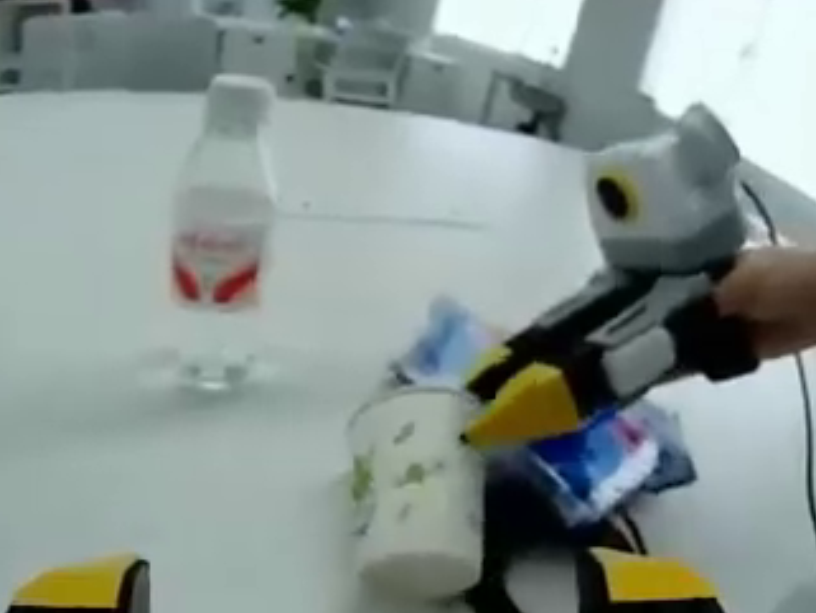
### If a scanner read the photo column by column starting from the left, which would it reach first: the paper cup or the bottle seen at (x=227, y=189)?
the bottle

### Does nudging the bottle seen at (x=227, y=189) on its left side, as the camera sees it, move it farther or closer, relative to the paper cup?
closer

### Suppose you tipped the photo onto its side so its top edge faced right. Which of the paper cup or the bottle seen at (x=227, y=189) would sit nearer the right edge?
the bottle

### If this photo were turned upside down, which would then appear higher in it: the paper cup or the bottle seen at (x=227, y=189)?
the paper cup

